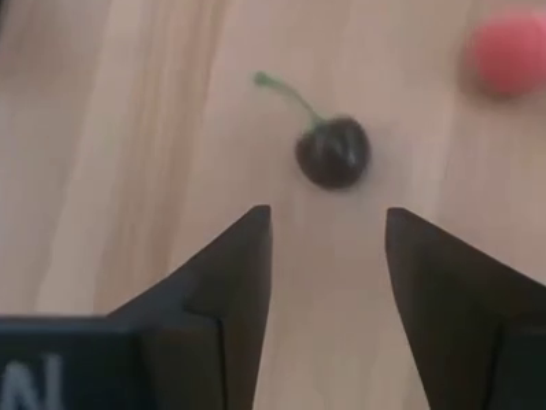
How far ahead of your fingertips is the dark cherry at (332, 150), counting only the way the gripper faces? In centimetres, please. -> Roughly 4.4 cm.
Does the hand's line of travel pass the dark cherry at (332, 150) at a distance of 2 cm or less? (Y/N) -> Y
